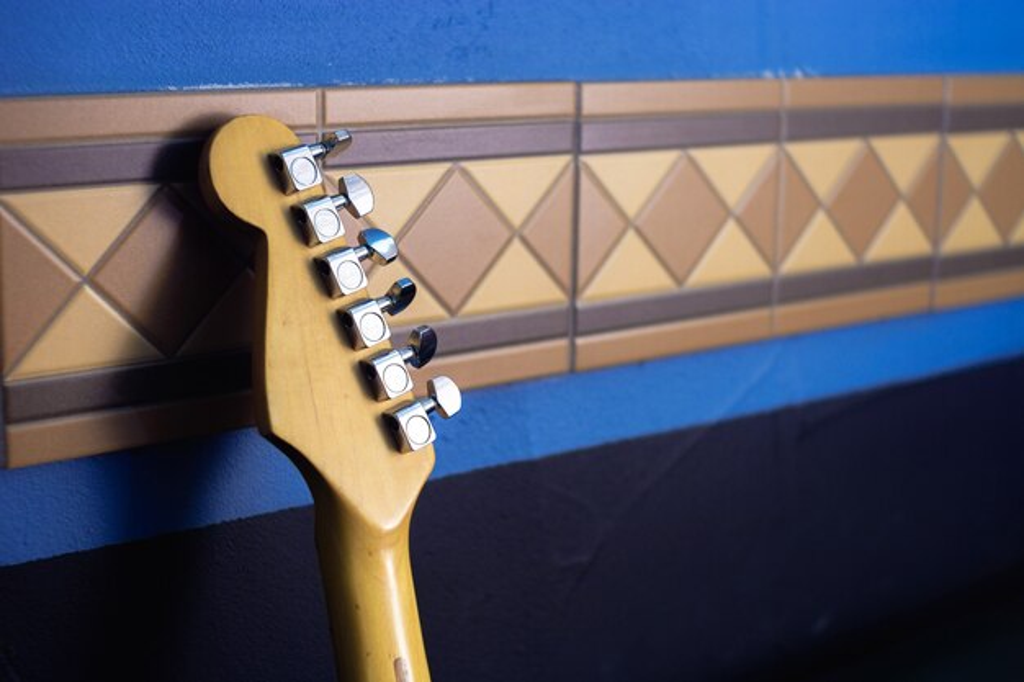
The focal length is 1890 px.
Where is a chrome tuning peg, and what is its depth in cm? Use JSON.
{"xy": [350, 260], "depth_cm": 76.4}
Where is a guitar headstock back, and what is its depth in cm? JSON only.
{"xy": [316, 326], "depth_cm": 76.4}
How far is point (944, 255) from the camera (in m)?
1.095
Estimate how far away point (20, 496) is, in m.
0.792
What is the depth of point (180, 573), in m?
0.834
